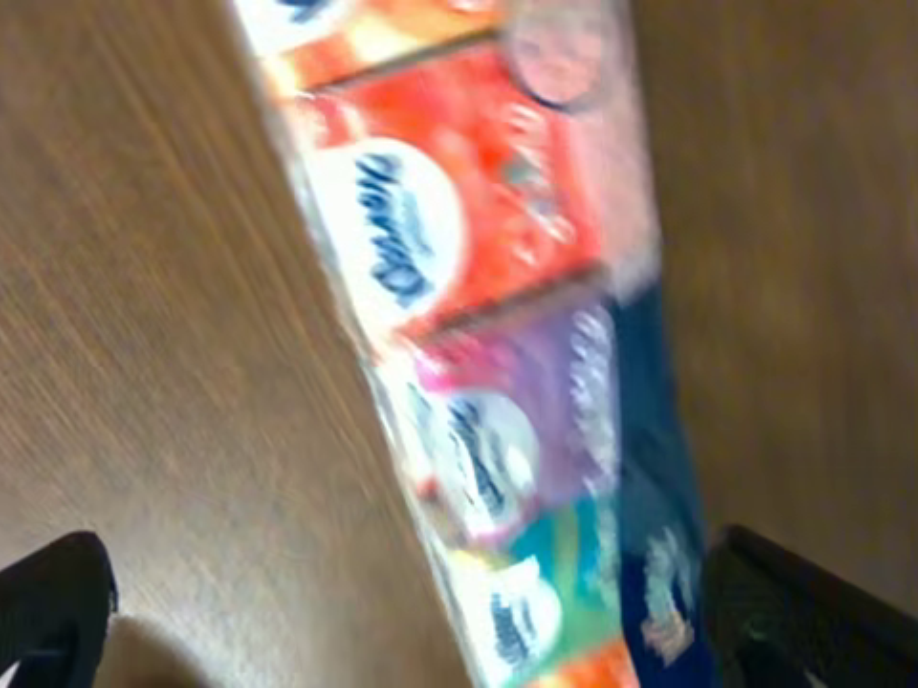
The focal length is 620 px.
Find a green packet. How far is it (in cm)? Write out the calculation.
Position in the image: (534, 589)
Opposite edges: (462, 627), (618, 568)
Span in the image = sqrt((618 - 462)**2 + (627 - 568)**2) = 167 px
Actual span ~ 4.4 cm
Depth = focal length * actual span / span in the image = 620 * 4.4 / 167 = 16.3 cm
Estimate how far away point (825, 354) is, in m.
0.240
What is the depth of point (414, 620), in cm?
22.1
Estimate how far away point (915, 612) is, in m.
0.303
